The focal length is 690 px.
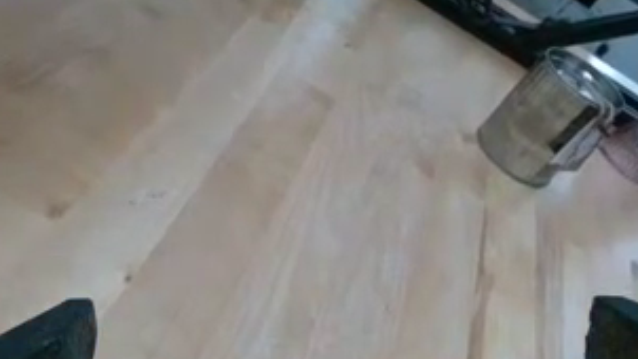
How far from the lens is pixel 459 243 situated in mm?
484

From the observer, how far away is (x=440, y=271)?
45.2 centimetres

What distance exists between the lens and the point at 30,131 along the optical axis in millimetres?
361

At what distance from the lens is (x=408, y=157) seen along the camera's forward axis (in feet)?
1.744

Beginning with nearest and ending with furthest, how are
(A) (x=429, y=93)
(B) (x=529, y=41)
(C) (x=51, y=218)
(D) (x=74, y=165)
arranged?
1. (C) (x=51, y=218)
2. (D) (x=74, y=165)
3. (A) (x=429, y=93)
4. (B) (x=529, y=41)

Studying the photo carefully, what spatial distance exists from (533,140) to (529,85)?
0.146 feet

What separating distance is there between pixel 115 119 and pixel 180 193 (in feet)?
0.207

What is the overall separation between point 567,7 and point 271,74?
0.626 m

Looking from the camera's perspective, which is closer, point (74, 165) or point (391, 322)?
point (74, 165)

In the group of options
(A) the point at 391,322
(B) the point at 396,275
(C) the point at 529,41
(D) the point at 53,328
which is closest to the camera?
(D) the point at 53,328

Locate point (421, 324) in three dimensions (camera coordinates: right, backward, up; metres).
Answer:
(0.060, -0.408, -0.086)

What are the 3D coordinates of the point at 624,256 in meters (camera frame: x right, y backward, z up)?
(0.253, -0.587, -0.065)

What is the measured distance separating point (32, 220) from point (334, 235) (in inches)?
7.13

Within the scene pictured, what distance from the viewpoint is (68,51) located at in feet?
1.389

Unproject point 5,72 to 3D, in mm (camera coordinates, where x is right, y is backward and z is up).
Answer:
(-181, -383, 61)

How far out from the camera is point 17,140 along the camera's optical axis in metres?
0.353

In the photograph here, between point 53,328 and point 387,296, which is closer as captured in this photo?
point 53,328

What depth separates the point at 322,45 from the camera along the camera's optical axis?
58.8 centimetres

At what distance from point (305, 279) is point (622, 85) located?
61.4 centimetres

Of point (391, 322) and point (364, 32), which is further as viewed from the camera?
point (364, 32)

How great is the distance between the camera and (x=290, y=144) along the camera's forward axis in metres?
0.469

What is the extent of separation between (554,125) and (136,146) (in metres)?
0.335

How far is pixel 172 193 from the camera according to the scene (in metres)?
0.382
